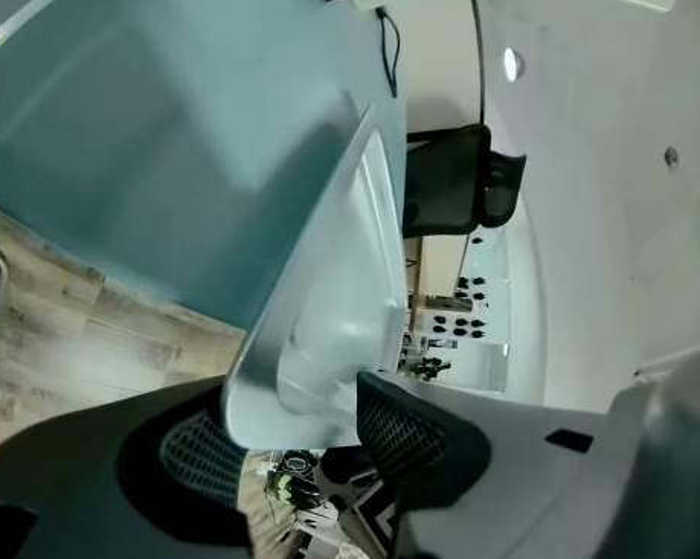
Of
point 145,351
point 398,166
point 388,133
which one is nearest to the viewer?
point 388,133

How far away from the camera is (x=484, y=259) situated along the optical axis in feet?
15.45

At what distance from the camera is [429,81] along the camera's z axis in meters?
0.61

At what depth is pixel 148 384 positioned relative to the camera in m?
0.59

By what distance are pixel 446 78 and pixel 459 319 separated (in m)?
4.50

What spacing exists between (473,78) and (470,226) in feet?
2.08

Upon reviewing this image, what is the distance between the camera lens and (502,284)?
4.40 m

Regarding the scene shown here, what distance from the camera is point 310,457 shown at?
1439 mm

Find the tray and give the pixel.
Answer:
(330,285)

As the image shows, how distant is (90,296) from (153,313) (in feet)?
0.72

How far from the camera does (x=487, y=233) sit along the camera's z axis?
4865mm

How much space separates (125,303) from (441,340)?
4785mm

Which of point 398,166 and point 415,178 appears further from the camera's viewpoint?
point 415,178

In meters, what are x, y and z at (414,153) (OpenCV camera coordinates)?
(0.226, -0.414, 0.713)

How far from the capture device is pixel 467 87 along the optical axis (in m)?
0.60

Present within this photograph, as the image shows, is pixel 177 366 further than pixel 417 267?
No

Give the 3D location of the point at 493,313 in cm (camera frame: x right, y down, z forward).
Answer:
(276.7, 66.1, 427.2)

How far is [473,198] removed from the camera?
35.75 inches
